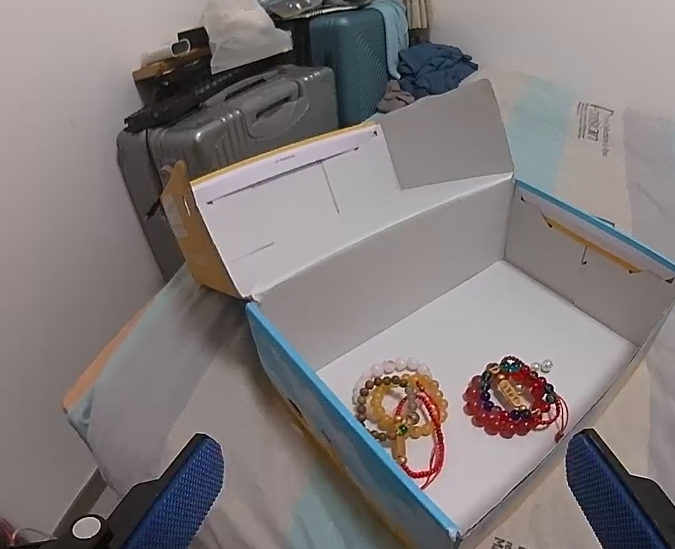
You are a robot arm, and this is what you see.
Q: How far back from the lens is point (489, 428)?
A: Approx. 33.4 cm
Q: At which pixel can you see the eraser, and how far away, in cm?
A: Eraser not found
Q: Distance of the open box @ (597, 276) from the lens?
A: Approx. 40.5 cm
